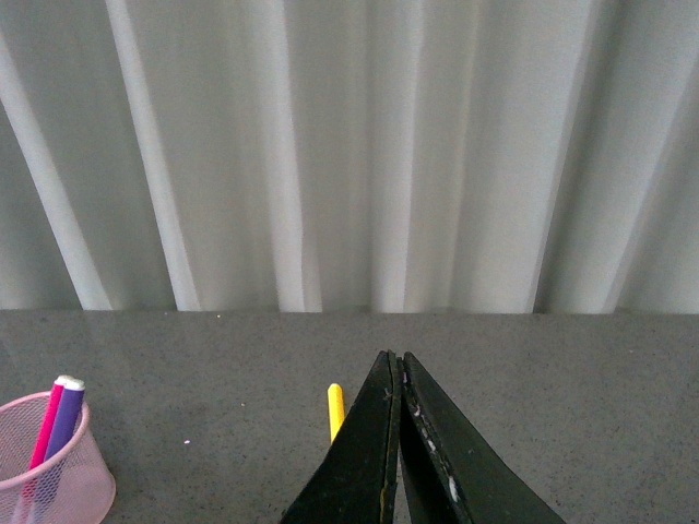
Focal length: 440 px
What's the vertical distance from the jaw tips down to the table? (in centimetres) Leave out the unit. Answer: 29.1
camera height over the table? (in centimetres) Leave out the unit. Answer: 35.7
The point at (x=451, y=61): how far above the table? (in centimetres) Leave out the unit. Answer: 33.5
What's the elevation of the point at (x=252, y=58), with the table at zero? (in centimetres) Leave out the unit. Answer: 34.1
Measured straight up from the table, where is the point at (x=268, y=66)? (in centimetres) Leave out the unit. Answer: 33.3
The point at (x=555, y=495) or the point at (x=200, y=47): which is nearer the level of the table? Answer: point at (x=555, y=495)
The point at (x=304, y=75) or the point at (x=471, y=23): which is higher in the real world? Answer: point at (x=471, y=23)
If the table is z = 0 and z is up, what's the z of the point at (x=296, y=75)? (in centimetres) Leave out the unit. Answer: 32.4
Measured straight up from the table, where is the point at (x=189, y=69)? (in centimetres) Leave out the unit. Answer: 33.1
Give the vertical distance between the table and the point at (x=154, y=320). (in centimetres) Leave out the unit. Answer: 0.0
